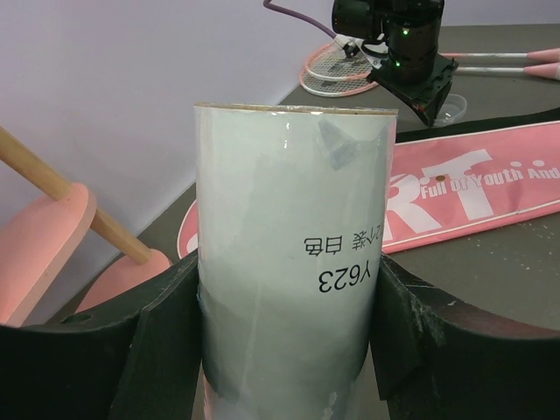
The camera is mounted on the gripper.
which one is more distant the spot at pixel 482,20 or the spot at pixel 150,269
1. the spot at pixel 482,20
2. the spot at pixel 150,269
1.
Estimate the real-world distance between the spot at pixel 143,191 and the spot at pixel 482,20.
1. 18 inches
2. 30 inches
2.
How far from the camera would you say the spot at pixel 139,398 is? Answer in inches. Roughly is fine.
3 inches
The spot at pixel 510,252 — depth?
1. 14 inches
2. 7 inches
3. 4 inches
4. 2 inches
1.
Estimate how far from the lens the spot at pixel 143,191 is.
1. 27 inches
2. 46 inches
1.
